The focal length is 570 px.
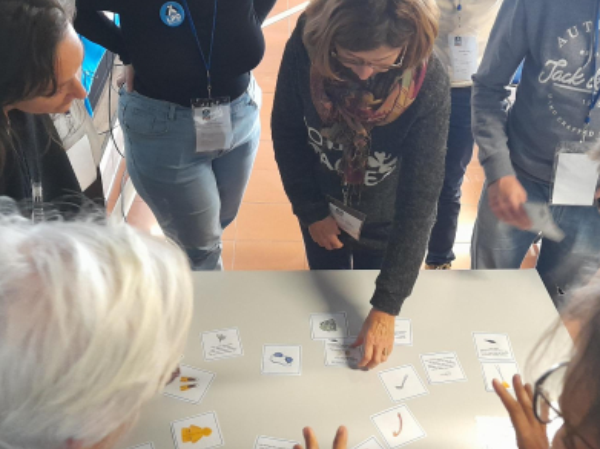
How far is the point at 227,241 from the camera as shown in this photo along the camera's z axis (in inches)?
132

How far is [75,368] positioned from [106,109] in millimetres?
3468

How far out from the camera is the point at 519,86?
191 centimetres

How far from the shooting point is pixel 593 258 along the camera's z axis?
1931mm

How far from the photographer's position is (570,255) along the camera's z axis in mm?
1937

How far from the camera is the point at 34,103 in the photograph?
138cm

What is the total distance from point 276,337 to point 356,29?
81cm

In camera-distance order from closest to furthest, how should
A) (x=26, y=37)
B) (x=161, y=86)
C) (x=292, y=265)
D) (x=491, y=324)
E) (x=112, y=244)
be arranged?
(x=112, y=244) < (x=26, y=37) < (x=491, y=324) < (x=161, y=86) < (x=292, y=265)

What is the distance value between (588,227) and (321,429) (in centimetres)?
121

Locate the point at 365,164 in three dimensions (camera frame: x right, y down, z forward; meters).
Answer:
(0.19, -0.17, 1.61)

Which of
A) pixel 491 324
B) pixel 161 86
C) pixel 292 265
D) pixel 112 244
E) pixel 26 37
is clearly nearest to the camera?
pixel 112 244

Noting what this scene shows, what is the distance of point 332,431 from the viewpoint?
130 centimetres

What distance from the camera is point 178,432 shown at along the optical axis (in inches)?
51.3

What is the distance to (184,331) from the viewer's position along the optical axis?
0.86 metres

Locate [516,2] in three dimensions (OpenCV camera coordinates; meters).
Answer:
(0.68, -0.70, 1.75)

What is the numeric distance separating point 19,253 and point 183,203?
4.57 feet

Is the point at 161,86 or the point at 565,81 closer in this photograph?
the point at 565,81

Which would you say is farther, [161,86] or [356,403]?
[161,86]

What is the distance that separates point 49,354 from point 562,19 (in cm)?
165

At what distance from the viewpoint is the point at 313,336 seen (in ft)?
5.05

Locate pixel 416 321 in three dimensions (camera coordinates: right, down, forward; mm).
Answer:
(329, 272, 1574)

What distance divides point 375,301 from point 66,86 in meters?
0.93

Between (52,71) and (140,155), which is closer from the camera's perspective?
(52,71)
